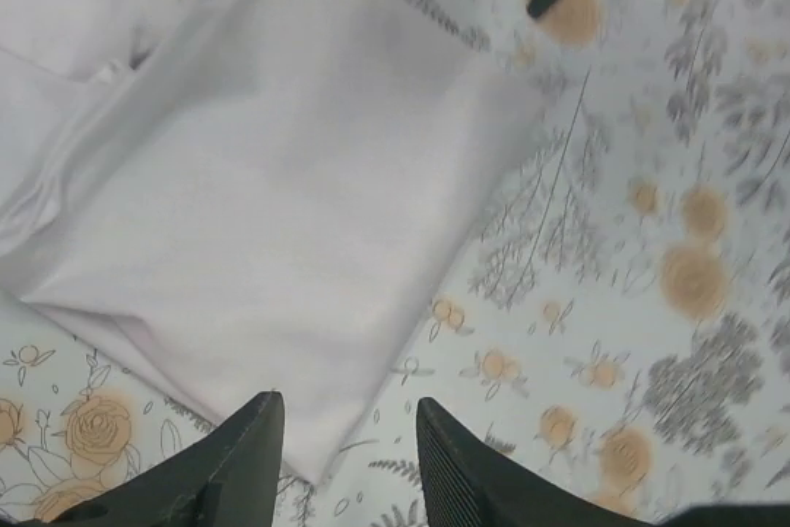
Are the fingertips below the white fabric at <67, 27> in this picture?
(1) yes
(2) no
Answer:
1
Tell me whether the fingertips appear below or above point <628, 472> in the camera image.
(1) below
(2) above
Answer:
2
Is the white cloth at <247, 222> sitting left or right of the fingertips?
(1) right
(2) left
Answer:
2
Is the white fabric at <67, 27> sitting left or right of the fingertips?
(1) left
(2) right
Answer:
1
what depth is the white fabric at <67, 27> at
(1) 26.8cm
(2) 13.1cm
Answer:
1
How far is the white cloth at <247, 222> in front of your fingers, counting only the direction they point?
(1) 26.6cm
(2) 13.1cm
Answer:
2
